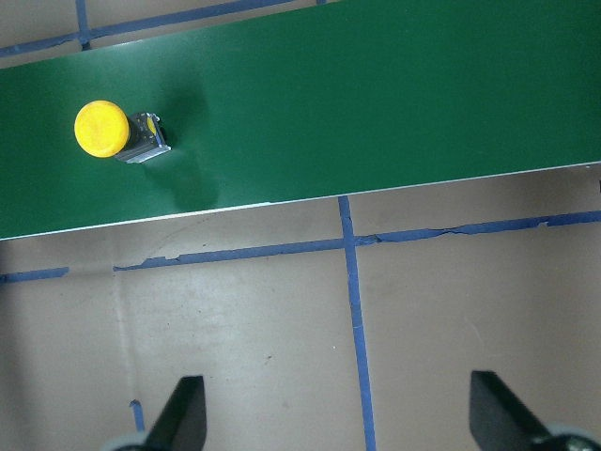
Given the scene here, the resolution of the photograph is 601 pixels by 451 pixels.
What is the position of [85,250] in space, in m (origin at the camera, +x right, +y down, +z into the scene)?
(-0.231, 0.026, 0.465)

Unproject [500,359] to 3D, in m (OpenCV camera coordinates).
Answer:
(0.189, 0.128, 0.418)

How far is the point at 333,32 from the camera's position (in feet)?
1.126

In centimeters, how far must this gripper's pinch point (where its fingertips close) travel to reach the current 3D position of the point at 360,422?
32.0

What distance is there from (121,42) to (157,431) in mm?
428

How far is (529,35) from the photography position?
32.6cm

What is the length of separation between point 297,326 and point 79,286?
24.0 centimetres

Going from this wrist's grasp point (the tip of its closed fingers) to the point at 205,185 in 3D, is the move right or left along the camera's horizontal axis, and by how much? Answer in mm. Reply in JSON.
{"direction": "left", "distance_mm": 94}

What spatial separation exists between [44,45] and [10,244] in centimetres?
21.6

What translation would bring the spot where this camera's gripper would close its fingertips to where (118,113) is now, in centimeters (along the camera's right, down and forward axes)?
(-13.8, -13.5, 14.0)

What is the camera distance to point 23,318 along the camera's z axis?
0.484 metres

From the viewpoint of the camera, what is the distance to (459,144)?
0.337 metres

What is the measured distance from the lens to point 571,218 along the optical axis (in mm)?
398

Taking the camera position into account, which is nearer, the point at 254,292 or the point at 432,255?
the point at 432,255

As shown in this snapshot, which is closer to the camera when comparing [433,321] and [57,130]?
[57,130]

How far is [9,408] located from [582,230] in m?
0.635

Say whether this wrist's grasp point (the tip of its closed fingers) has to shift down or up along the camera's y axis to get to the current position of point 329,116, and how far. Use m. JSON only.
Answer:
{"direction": "up", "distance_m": 0.145}

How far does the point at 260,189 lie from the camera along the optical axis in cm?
36.1

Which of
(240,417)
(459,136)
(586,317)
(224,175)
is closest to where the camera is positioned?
(459,136)

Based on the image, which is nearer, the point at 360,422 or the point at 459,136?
the point at 459,136

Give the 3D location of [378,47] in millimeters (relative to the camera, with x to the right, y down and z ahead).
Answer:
(59, -139, 340)

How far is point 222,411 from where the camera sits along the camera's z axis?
0.462 metres

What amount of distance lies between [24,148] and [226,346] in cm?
26.6

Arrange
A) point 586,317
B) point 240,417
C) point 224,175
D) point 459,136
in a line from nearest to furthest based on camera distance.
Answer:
point 459,136 < point 224,175 < point 586,317 < point 240,417

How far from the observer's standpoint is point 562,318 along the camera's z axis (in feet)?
1.335

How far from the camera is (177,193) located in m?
0.371

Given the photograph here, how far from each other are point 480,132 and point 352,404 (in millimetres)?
287
